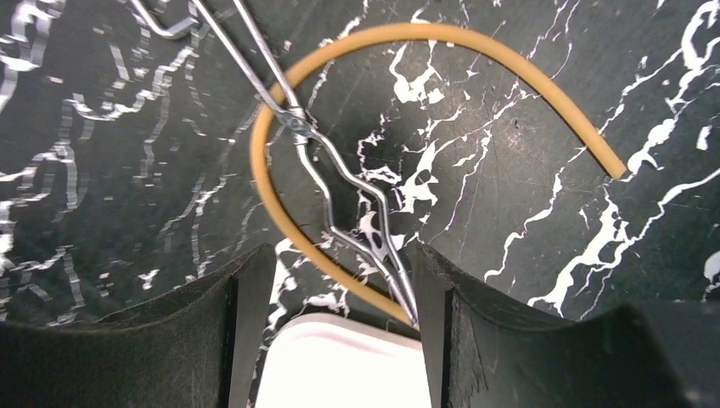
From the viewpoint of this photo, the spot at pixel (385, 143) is 7.6 inches away.
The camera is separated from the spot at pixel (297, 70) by 7.3 inches.
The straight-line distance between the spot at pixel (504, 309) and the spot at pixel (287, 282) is 6.4 inches.
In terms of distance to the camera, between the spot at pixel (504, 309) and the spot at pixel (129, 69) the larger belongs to the spot at pixel (129, 69).
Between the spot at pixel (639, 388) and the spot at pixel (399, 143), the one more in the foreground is the spot at pixel (639, 388).
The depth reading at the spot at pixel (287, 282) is 8.7 inches.
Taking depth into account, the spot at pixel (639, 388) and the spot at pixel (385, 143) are 6.6 inches apart.
